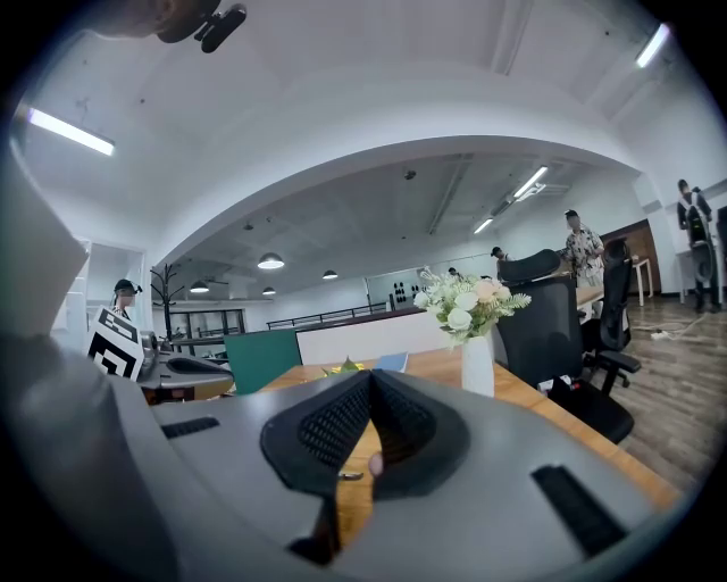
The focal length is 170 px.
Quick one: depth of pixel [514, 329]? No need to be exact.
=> About 70 centimetres.
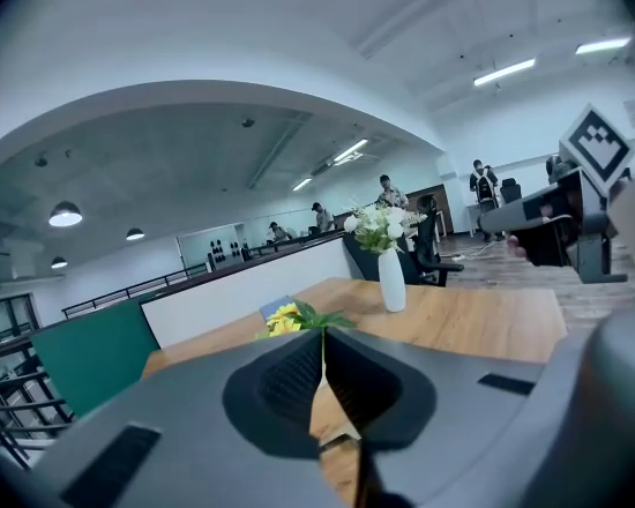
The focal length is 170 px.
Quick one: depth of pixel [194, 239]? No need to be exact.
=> About 457 centimetres.
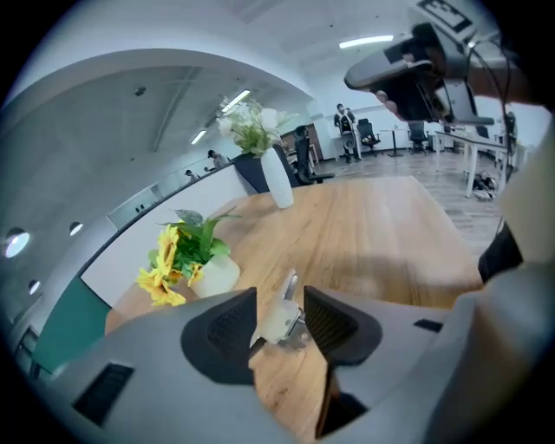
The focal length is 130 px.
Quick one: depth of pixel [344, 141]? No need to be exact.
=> About 320 centimetres.
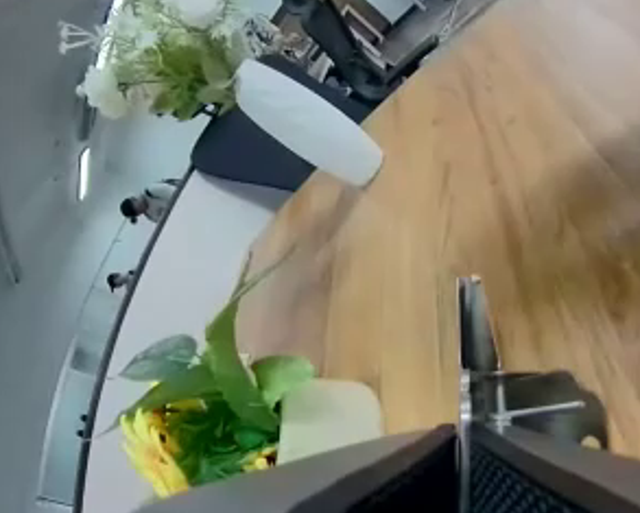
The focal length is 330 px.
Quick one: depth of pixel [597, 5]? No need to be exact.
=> About 20 centimetres.
